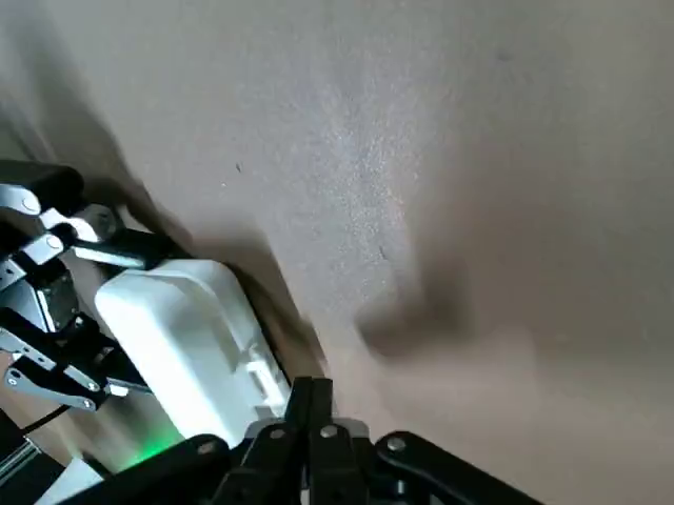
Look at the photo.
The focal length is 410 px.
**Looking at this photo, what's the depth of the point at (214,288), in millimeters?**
Its depth is about 170 mm.

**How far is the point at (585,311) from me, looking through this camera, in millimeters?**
Somewhere near 108 mm.

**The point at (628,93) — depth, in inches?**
Approximately 3.1 in.

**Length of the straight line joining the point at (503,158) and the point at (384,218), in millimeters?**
39 mm or so.

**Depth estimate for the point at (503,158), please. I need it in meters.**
0.098 m or so.

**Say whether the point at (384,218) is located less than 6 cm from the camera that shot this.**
no

